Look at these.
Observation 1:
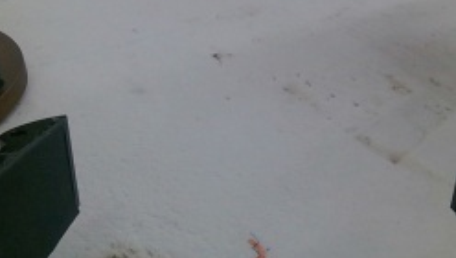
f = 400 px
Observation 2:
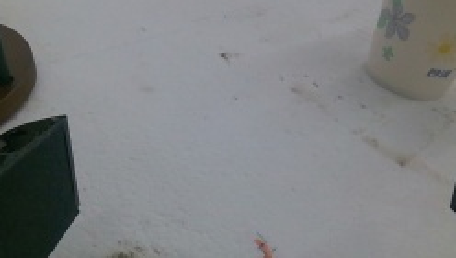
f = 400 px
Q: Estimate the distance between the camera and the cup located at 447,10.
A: 200 mm
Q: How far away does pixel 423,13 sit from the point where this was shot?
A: 207 mm
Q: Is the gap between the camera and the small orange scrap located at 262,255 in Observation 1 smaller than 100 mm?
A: no
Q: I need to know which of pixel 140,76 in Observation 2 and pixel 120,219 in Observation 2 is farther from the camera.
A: pixel 140,76 in Observation 2
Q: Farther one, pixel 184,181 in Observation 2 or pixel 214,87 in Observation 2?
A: pixel 214,87 in Observation 2
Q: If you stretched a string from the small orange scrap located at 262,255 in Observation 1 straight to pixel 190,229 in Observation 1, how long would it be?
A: 27 mm
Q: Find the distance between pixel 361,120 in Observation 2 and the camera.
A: 214 mm
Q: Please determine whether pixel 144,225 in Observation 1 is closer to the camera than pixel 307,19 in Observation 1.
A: yes
